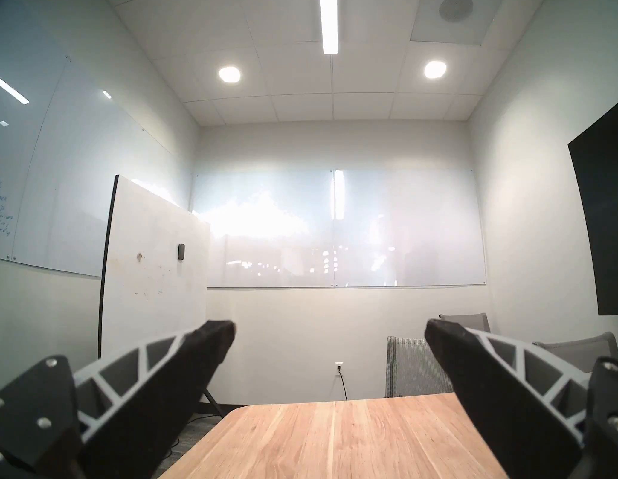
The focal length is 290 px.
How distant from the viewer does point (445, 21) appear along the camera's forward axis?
196.2cm

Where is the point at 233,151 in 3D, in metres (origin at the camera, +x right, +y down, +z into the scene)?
(-0.859, -1.009, 3.332)

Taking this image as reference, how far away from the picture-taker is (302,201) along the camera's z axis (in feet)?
10.079

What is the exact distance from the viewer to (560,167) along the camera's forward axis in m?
1.634

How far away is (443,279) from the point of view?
8.807ft

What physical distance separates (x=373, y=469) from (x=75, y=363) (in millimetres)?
1960

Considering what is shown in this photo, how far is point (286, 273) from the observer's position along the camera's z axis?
2903 millimetres

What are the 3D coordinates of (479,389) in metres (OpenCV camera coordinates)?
(0.049, 0.043, 0.074)

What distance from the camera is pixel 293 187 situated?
123.08 inches

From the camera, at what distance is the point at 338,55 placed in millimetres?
2403

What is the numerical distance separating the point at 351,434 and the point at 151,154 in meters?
2.695

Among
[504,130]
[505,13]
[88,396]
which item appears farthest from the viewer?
[504,130]

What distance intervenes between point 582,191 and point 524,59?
1.375m

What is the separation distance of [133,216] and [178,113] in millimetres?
1618

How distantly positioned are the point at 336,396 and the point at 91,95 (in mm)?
3090

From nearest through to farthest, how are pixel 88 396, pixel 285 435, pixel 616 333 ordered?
1. pixel 88 396
2. pixel 285 435
3. pixel 616 333

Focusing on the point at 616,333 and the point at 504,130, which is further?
the point at 504,130

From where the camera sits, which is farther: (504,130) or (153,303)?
(504,130)

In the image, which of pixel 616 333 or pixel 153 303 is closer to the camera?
pixel 616 333

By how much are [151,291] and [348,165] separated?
87.33 inches

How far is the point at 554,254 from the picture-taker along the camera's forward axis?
1.710 metres

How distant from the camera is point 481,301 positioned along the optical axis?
2.582 metres

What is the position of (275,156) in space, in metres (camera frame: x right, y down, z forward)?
(-0.375, -0.929, 3.250)
